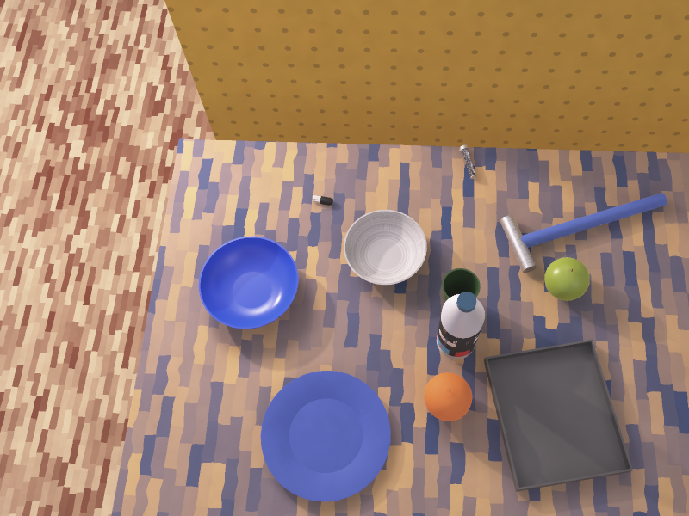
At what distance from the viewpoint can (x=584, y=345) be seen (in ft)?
4.384

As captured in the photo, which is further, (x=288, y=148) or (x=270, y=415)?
(x=288, y=148)

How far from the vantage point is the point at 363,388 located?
4.306 feet

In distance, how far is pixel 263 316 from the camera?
137.9 centimetres

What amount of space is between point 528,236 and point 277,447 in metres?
0.590

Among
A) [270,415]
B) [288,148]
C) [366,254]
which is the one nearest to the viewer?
[270,415]

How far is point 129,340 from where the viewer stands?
234.9 centimetres

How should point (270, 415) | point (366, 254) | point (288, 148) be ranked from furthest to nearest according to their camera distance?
1. point (288, 148)
2. point (366, 254)
3. point (270, 415)

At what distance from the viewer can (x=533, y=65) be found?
157.3 centimetres

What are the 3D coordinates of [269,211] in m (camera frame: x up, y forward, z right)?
(0.090, 1.480, -0.147)

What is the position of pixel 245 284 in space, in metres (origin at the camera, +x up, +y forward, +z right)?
(-0.049, 1.415, -0.185)

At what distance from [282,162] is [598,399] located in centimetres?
74.2

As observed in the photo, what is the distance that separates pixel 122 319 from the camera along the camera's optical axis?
237.9 centimetres

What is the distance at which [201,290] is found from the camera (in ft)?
4.508

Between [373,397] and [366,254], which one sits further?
[366,254]

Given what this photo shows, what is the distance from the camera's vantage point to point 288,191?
1.497 m

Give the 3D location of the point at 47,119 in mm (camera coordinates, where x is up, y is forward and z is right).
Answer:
(493, 2708, -1058)

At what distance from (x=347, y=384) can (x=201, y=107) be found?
5.436 feet

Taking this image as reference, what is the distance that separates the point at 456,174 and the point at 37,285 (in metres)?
1.556

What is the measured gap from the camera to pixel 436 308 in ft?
4.531

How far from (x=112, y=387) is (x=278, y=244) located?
44.94 inches

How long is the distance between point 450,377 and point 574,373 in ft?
0.760

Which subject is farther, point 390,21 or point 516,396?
point 390,21
